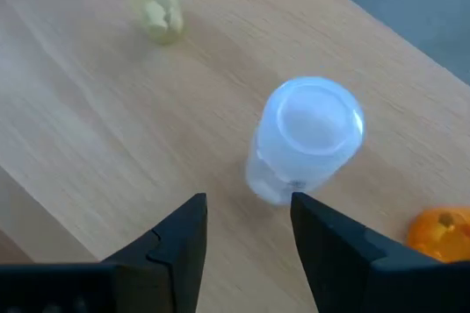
1. What advance is still needed to bring the fingertips level with the orange bottle near [445, 232], in centimeters?
1.4 cm
2. In the wrist camera's image, what's the vertical gap between the pale blue bottle near [305, 138] and the gripper's pointing direction?
A: 2.9 cm up
B: 2.9 cm down
A: 2.9 cm up
3. The orange bottle near [445, 232] left of the gripper?
A: Yes
B: No
B: No
